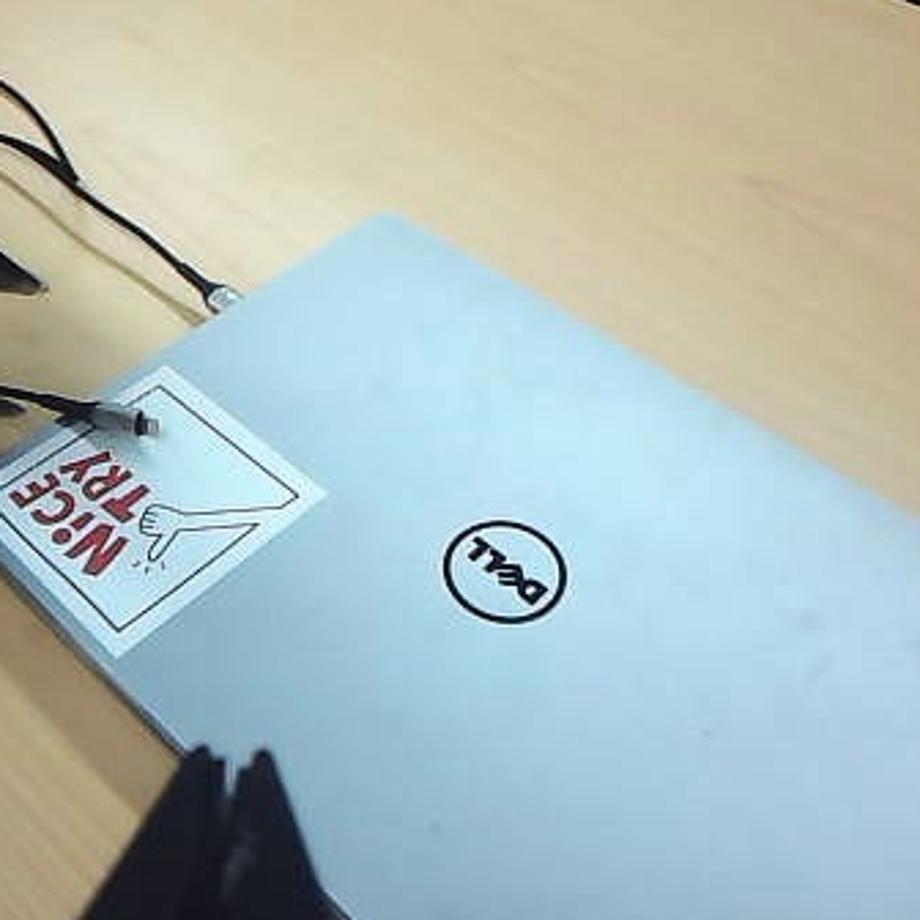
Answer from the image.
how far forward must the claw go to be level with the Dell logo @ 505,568 245 mm
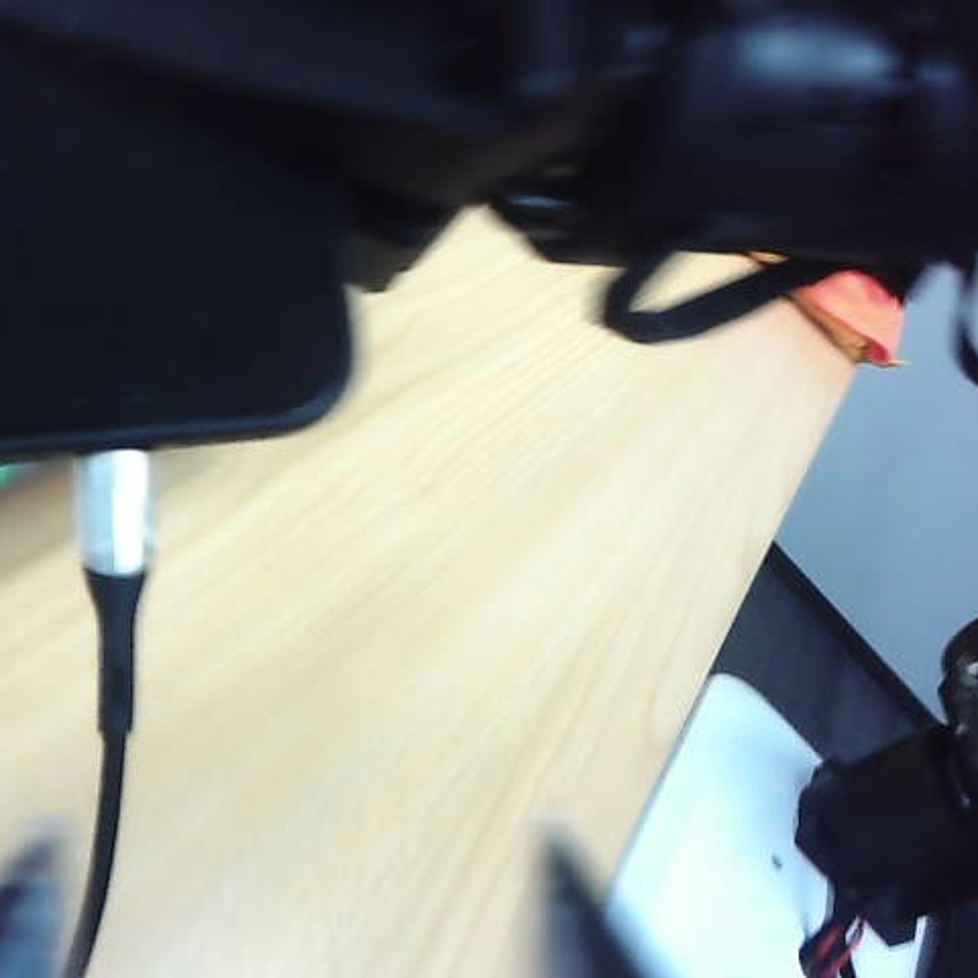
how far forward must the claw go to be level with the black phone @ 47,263 70 mm
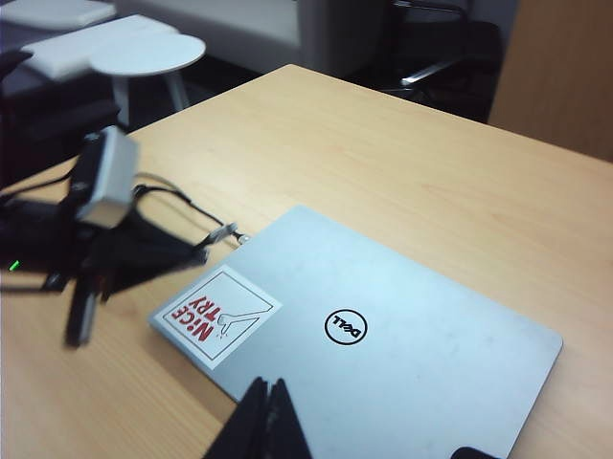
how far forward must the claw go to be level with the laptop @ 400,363 202 mm
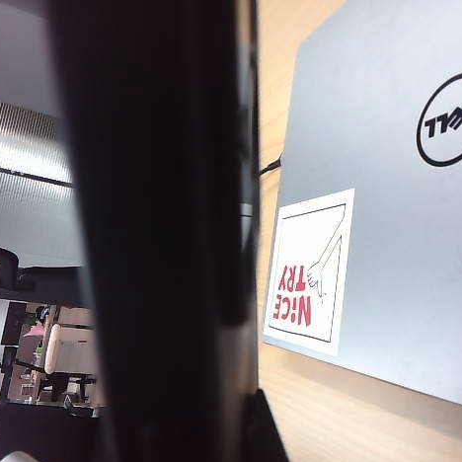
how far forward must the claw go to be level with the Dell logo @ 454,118 128 mm
